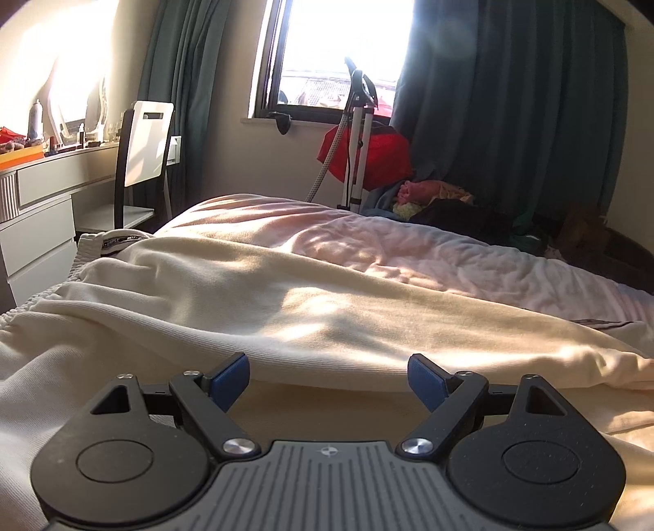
Comparing the spot at pixel x=199, y=72 with the cream garment near x=286, y=310, the nearer to the camera is the cream garment near x=286, y=310.
Comparing the spot at pixel x=312, y=21 with the spot at pixel x=474, y=217, the nearer to the camera is the spot at pixel x=474, y=217.
Comparing the spot at pixel x=153, y=371 with the spot at pixel x=391, y=300, the nearer to the camera is the spot at pixel x=153, y=371.
Comparing the spot at pixel x=556, y=284 with the spot at pixel x=124, y=262, the nearer to the camera is the spot at pixel x=124, y=262.
A straight line from the spot at pixel x=124, y=262 to the cream garment near x=286, y=310 would be 196 mm long.
